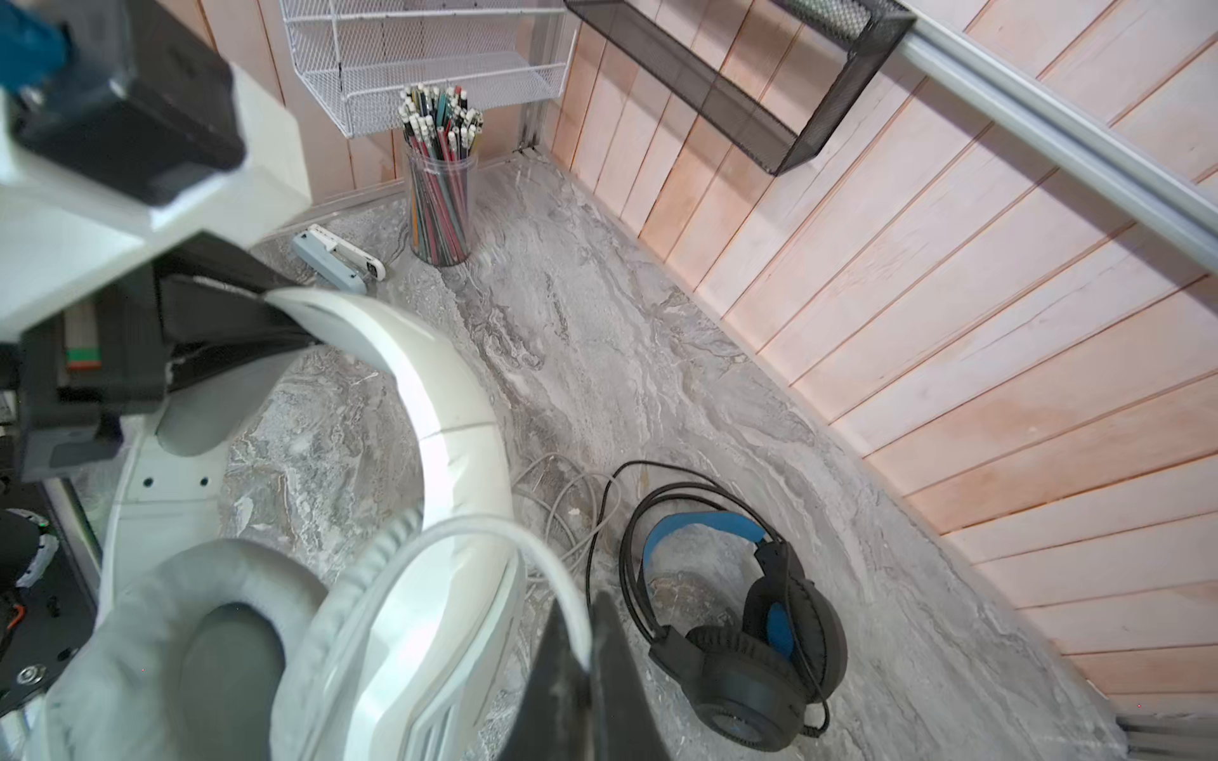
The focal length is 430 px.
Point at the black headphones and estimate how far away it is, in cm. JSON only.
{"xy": [750, 675], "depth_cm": 34.2}
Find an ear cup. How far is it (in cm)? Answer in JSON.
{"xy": [814, 619], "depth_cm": 37.4}
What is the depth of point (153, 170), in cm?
9.3
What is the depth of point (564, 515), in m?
0.460
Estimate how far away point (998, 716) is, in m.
0.480
